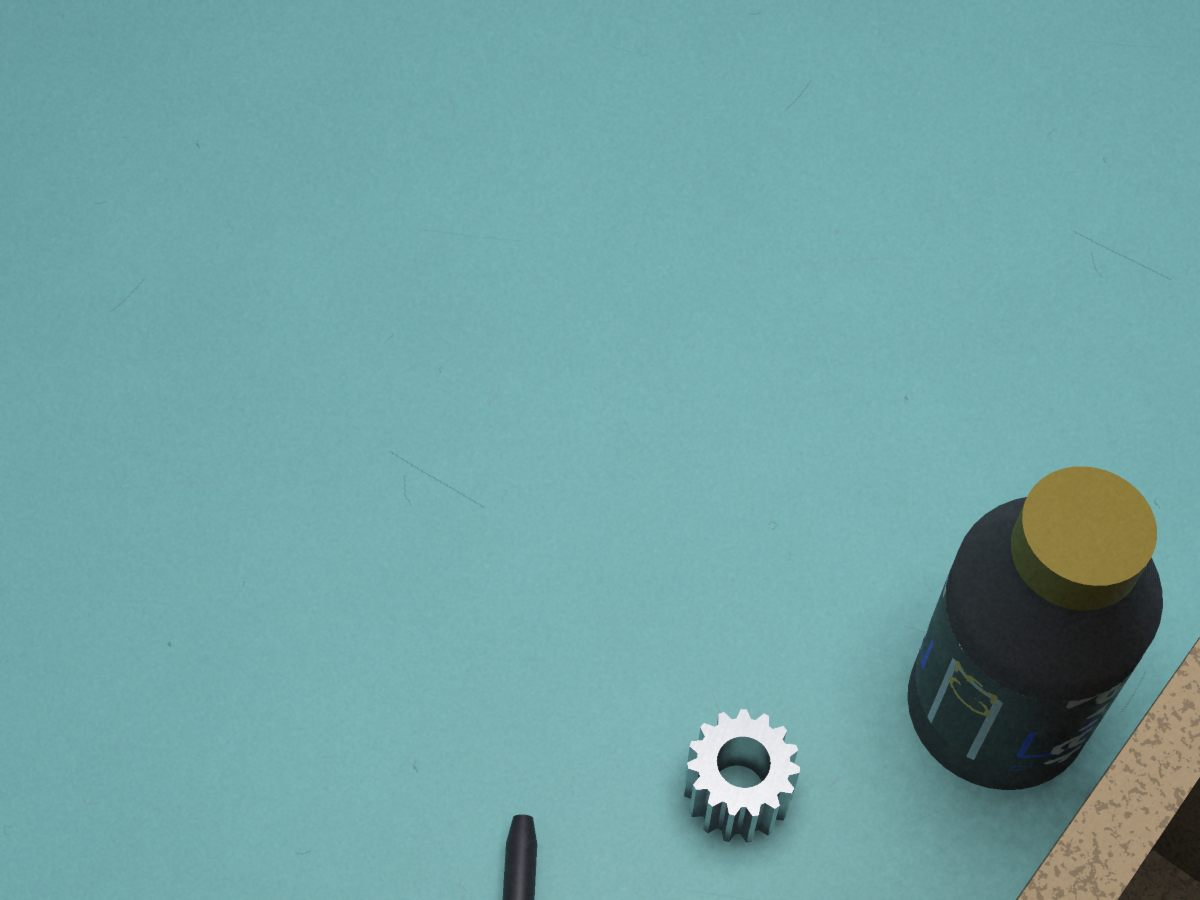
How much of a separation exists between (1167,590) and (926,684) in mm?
89

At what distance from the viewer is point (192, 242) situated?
0.58 m

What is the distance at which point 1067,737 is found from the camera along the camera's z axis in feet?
1.53

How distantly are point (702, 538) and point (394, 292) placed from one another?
0.410ft

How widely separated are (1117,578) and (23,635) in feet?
0.96

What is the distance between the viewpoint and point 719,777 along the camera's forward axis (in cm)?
47.7

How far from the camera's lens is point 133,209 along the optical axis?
59.1 cm

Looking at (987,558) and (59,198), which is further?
(59,198)

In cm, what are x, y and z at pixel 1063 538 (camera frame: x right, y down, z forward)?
(10.3, 2.0, 41.7)

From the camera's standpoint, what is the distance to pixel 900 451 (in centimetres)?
54.9

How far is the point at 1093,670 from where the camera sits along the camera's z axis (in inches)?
17.06

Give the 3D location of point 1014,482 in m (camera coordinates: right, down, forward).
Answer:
(0.120, 0.009, 0.544)

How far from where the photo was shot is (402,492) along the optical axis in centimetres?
54.2

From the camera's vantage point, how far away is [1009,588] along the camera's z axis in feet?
1.41

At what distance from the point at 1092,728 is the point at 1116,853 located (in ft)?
0.71

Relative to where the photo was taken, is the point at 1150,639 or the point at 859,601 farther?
the point at 859,601

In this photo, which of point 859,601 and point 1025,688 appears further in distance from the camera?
point 859,601

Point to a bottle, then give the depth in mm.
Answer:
[1037,629], 429 mm
